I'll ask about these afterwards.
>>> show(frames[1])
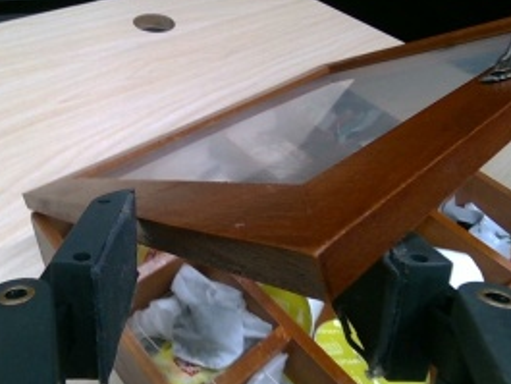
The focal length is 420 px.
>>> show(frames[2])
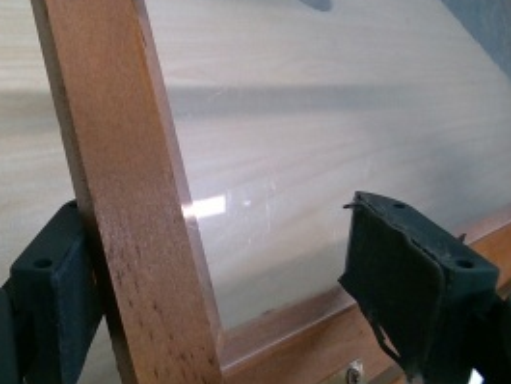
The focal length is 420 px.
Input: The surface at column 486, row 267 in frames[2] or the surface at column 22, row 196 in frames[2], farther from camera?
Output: The surface at column 22, row 196 in frames[2]
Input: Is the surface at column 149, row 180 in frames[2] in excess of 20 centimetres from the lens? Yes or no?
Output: No
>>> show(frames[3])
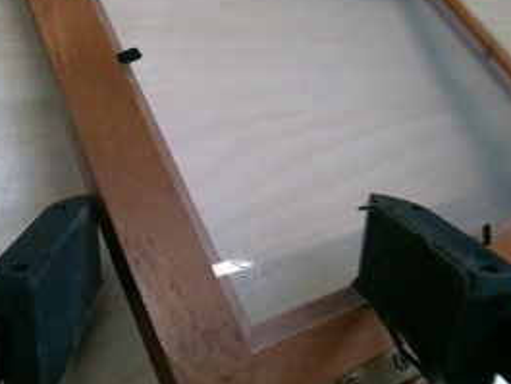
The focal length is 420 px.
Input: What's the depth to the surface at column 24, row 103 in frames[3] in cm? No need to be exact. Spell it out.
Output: Twelve centimetres
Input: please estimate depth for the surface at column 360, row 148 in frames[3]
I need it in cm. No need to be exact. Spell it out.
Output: Twenty centimetres
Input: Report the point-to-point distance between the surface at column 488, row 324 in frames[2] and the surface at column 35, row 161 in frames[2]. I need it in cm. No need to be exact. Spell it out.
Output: Fourteen centimetres
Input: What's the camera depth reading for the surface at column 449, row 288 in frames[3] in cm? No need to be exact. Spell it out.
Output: Seven centimetres
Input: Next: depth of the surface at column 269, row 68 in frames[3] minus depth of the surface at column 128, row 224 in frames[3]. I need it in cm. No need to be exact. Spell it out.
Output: Eleven centimetres
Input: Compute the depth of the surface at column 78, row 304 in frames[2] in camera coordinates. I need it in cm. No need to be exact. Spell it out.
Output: Seven centimetres
